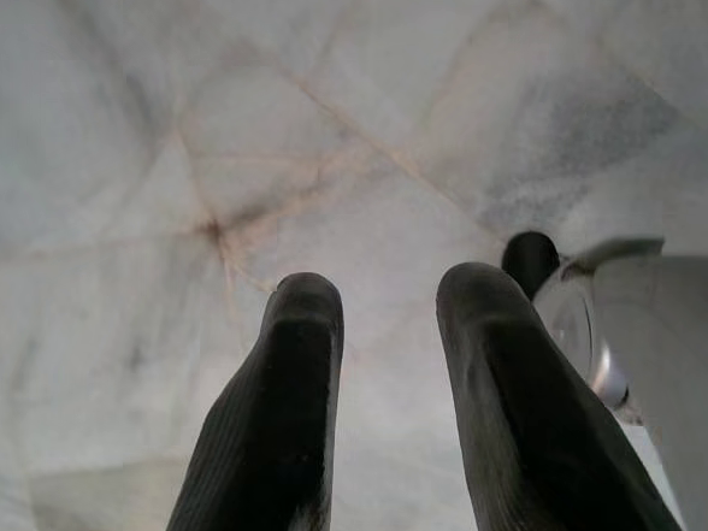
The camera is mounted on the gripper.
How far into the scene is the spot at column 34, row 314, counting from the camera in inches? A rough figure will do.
around 28 inches

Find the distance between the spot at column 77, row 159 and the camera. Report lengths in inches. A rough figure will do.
around 26 inches

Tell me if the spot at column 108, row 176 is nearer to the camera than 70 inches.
yes

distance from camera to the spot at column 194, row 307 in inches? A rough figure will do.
around 26 inches

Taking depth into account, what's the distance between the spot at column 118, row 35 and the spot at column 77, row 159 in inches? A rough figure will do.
around 7 inches

